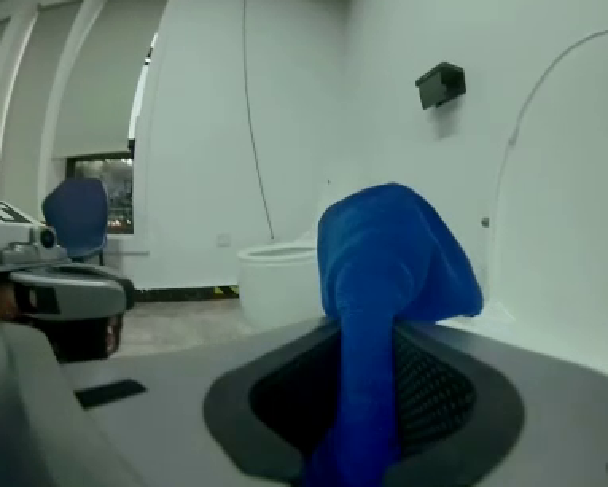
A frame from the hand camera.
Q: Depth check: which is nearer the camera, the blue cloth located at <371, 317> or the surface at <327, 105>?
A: The blue cloth located at <371, 317> is closer to the camera.
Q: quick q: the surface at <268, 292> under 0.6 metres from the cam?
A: No.
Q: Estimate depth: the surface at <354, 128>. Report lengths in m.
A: 1.56 metres or so.
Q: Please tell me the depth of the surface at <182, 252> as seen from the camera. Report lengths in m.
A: Around 1.66 metres.
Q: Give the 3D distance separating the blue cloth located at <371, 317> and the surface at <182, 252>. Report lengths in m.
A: Approximately 1.79 metres.
